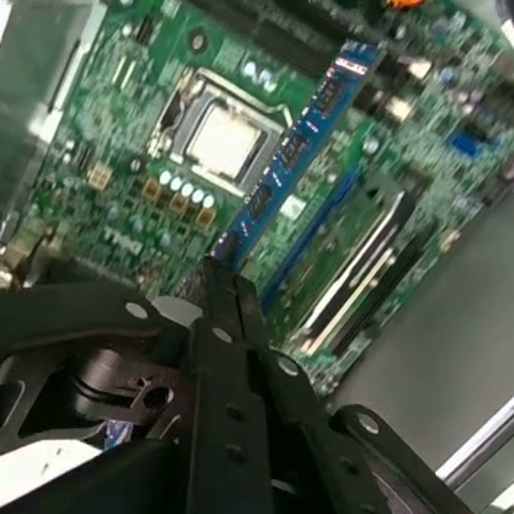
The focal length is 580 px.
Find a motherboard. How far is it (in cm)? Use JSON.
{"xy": [195, 84], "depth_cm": 31.7}
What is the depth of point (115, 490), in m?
0.078
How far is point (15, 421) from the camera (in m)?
0.101
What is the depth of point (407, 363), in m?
0.352
